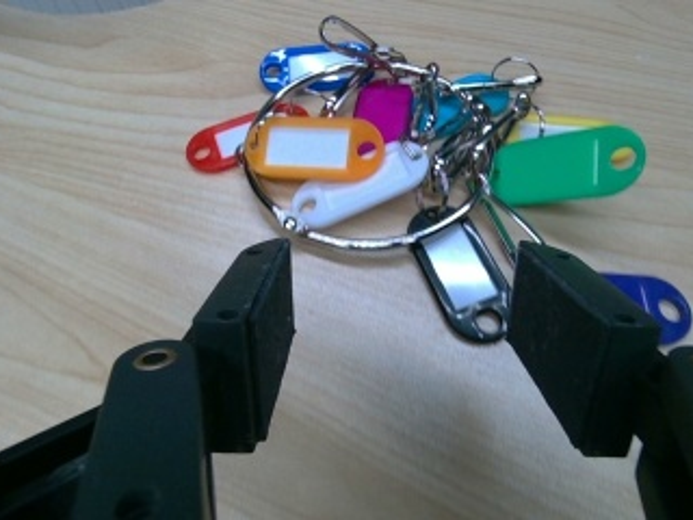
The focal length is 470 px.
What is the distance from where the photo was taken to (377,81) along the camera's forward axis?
0.185 m

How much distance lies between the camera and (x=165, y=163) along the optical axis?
17.8 cm

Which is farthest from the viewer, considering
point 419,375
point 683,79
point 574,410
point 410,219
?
point 683,79

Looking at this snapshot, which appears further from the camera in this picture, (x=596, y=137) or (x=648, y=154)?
(x=648, y=154)

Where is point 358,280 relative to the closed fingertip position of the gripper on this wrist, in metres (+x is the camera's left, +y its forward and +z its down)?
(0.009, 0.036, 0.000)

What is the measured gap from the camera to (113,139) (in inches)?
7.33

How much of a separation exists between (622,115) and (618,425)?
145 millimetres

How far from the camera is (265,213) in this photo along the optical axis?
6.41 inches

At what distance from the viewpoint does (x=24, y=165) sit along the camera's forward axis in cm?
18.2

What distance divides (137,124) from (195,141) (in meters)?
0.030

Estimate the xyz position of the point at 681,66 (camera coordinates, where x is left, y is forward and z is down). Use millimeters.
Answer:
(-137, 186, -79)

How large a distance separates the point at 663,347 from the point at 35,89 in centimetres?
25.5

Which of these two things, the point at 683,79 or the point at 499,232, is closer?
the point at 499,232

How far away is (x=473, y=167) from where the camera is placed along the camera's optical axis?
15.7 cm

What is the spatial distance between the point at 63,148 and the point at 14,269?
0.176 feet

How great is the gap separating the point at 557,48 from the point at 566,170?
84 mm

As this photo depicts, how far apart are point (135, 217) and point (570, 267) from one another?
0.462 ft

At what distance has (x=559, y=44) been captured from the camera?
198mm

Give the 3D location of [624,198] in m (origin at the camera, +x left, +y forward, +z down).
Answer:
(-0.095, 0.156, -0.021)

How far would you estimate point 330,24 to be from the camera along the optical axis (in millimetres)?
214

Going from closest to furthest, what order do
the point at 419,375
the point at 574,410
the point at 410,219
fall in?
1. the point at 574,410
2. the point at 419,375
3. the point at 410,219

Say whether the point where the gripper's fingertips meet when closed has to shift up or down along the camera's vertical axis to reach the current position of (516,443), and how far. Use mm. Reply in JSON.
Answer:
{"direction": "down", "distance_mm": 42}

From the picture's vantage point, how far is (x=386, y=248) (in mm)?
148

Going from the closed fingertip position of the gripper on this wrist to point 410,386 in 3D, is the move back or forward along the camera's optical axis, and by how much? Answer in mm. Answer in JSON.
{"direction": "forward", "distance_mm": 19}

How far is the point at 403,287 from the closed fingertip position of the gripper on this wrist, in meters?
0.034

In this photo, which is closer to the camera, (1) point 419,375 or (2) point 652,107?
(1) point 419,375

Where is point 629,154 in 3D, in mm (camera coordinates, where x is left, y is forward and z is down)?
(-86, 139, -32)
